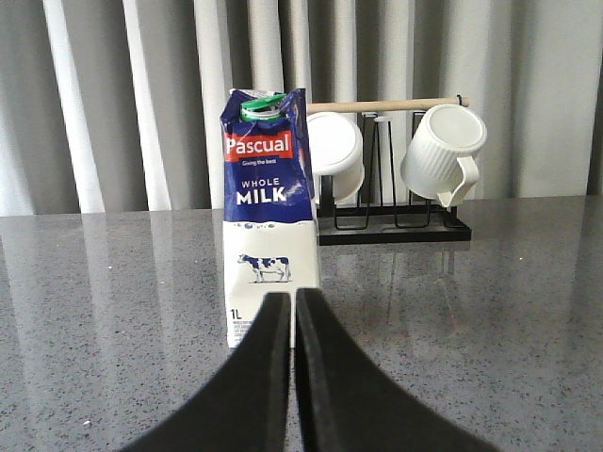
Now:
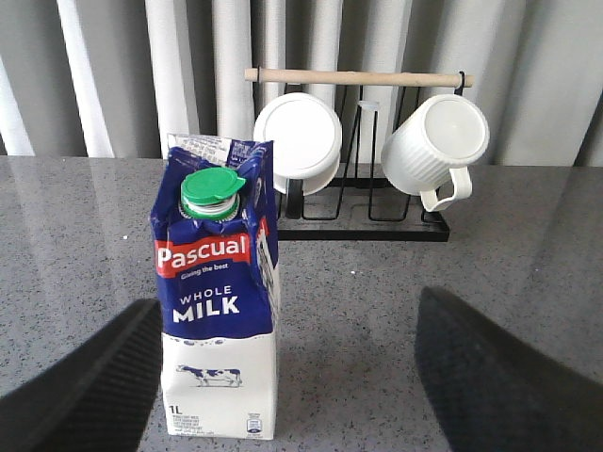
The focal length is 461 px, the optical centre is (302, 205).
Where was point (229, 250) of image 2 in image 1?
[276, 147]
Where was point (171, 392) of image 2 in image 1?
[232, 292]
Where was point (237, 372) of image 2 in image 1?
[286, 261]
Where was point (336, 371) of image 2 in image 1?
[374, 312]
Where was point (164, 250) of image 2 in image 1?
[230, 140]
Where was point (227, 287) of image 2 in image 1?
[276, 179]
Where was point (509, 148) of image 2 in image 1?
[521, 183]
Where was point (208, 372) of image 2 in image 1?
[263, 262]
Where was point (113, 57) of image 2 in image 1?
[175, 124]
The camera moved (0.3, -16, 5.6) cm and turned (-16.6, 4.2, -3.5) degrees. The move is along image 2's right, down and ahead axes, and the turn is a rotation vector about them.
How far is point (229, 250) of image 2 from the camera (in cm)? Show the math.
In image 1: (276, 147)
Lens distortion: small
With the camera's turn undone = (276, 147) rotated by (16.6, -4.2, 3.5) degrees = (246, -2)
Disparity in y = -2 − 250 = -252 px
Pixels from centre = -2 − 205 = -207 px
Depth = (focal length × move down − pixels from centre × move ahead) ÷ disparity = (461 × (-16) − (-207) × 5.6) ÷ (-252) = (-7376 − (-1159.2)) ÷ (-252) = -6216.8 ÷ (-252) = 24.7 cm
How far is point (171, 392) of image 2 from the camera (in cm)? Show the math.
In image 1: (232, 292)
Lens distortion: small
With the camera's turn undone = (232, 292) rotated by (16.6, -4.2, 3.5) degrees = (197, 152)
Disparity in y = 152 − 392 = -240 px
Pixels from centre = 152 − 205 = -53 px
Depth = (focal length × move down − pixels from centre × move ahead) ÷ disparity = (461 × (-16) − (-53) × 5.6) ÷ (-240) = (-7376 − (-296.8)) ÷ (-240) = -7079.2 ÷ (-240) = 29.5 cm
